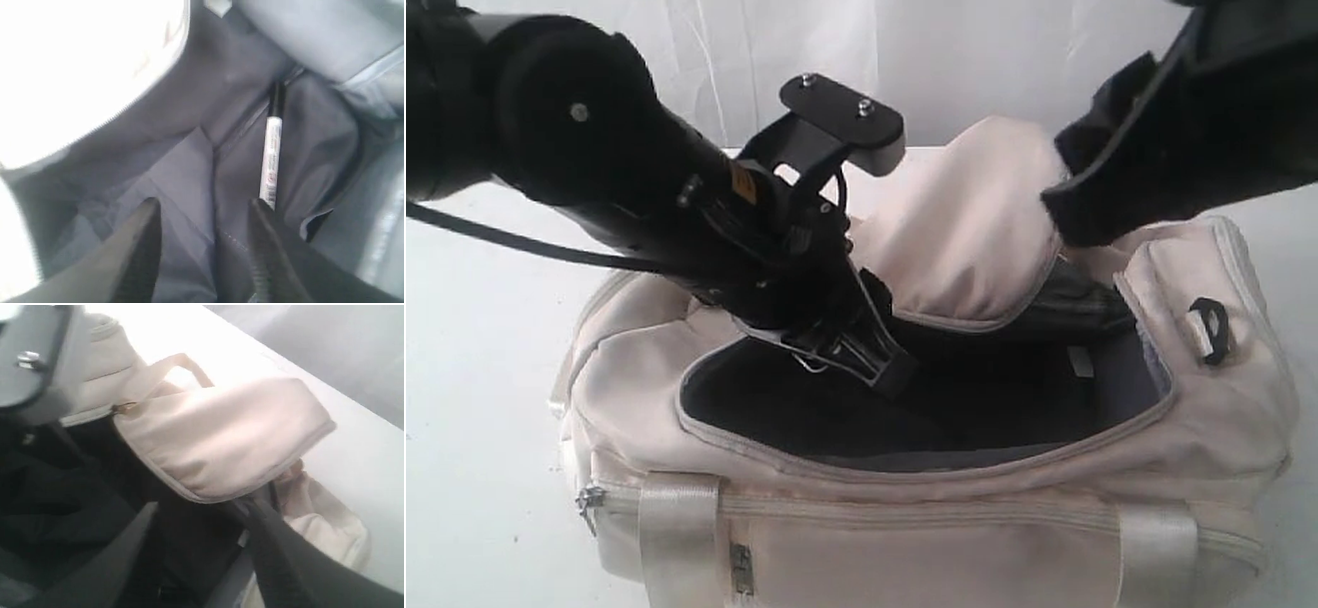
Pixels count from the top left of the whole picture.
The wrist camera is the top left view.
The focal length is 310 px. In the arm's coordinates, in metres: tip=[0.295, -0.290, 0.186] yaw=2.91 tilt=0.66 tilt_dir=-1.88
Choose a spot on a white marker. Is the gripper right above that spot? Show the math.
White marker: at (271, 155)
Spot straight below the gripper: (192, 226)
Error right in the image: about 0.065 m
Error up in the image: about 0.056 m
Image right, in the arm's axes = (cos(yaw), sin(yaw)) = (cos(2.91), sin(2.91)) = (-0.973, 0.230)
Image up, in the arm's axes = (-sin(yaw), cos(yaw)) = (-0.230, -0.973)
Move = error right * image right + error up * image up = 0.065 * (-0.973, 0.230) + 0.056 * (-0.230, -0.973) = (-0.076, -0.040) m
Target = tip + move = (0.295, -0.290) + (-0.076, -0.040) = (0.219, -0.330) m
Distance to move = sqrt((-0.076)^2 + (-0.040)^2) = 0.086 m
Lined up (within 0.02 m)? 0.086 >= 0.02, so no
